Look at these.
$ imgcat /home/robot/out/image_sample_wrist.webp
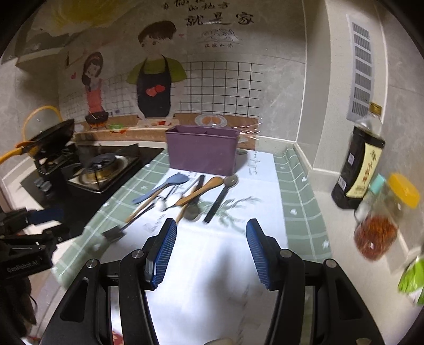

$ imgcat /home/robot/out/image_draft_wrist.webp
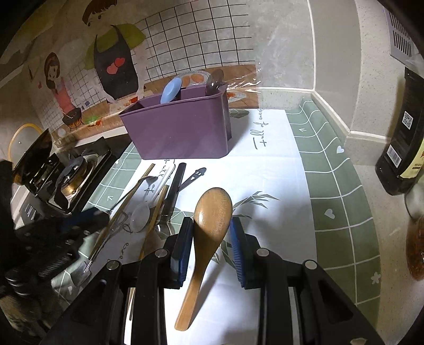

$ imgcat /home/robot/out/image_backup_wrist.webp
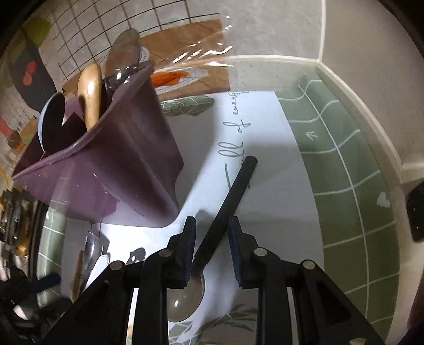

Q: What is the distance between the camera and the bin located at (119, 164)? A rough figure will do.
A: about 7 cm
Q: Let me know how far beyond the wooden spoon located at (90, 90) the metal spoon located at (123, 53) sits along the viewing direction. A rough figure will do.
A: about 8 cm
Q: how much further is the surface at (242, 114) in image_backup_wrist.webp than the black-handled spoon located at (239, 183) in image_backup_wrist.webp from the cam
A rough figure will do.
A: about 5 cm
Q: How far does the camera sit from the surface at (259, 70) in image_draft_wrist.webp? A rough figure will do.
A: about 31 cm
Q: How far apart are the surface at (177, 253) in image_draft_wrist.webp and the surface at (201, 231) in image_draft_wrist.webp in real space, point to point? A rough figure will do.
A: about 4 cm
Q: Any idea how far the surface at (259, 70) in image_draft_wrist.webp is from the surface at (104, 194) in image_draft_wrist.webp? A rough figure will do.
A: about 43 cm
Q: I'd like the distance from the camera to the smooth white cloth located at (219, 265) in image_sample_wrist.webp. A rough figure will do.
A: about 22 cm
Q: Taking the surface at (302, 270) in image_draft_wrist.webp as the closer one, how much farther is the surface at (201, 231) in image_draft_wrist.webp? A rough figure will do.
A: about 5 cm
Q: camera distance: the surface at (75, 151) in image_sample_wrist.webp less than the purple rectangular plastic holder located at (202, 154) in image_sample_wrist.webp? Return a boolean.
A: false
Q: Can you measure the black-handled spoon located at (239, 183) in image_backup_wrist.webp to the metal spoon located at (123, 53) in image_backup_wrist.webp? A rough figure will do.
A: about 25 cm
